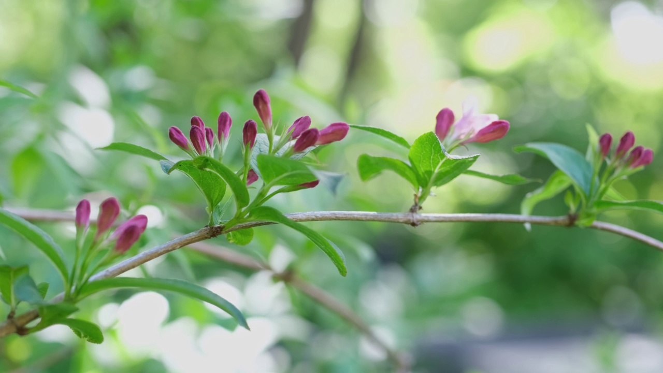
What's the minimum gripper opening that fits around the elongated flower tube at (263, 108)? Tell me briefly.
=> Looks like 0.5 cm.
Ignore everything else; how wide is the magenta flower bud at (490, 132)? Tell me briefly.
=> About 0.6 cm.
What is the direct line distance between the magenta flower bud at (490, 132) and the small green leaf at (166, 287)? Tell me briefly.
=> About 13.3 cm.
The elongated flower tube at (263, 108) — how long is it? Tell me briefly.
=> Roughly 1.5 cm.
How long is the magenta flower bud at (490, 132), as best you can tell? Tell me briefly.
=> Roughly 1.9 cm.
